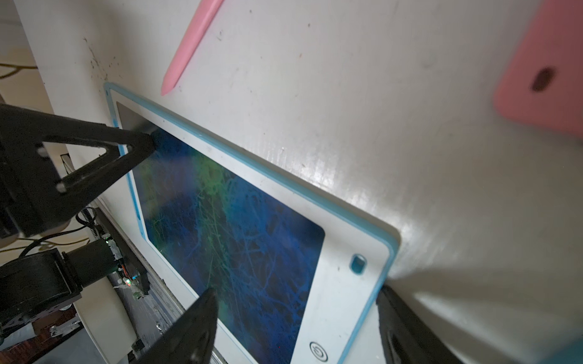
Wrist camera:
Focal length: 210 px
closer: the pink stylus near (x=191, y=44) or point (x=182, y=247) = pink stylus near (x=191, y=44)
closer: point (x=191, y=27) or point (x=489, y=356) = point (x=489, y=356)
closer: point (x=401, y=51) or point (x=342, y=209) = point (x=401, y=51)
